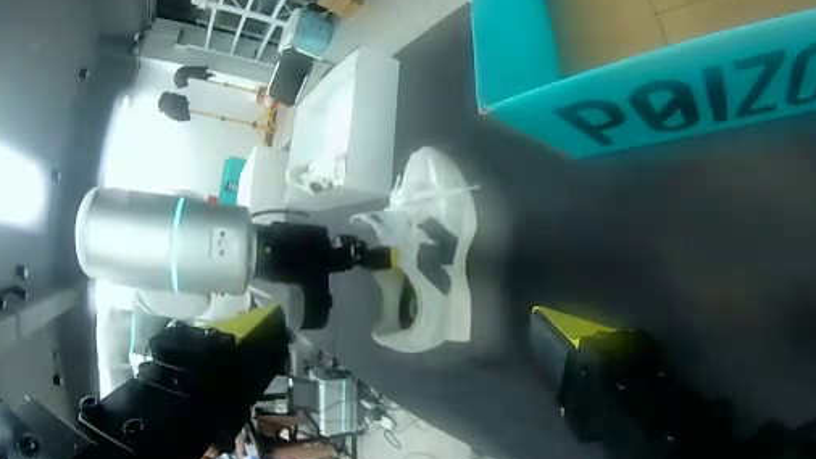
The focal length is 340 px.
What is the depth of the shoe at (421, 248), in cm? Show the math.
True size ≈ 25.4 cm
Edge pixels: (407, 163), (437, 345)
Size in the image = √((437 − 407)² + (345 − 163)²) = 184 px
Distance = focal length × true size ÷ size in the image = 340 × 25.4 ÷ 184 = 46.9 cm
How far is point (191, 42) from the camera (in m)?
3.956
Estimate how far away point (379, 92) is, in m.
0.646
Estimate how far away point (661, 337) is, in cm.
23.0
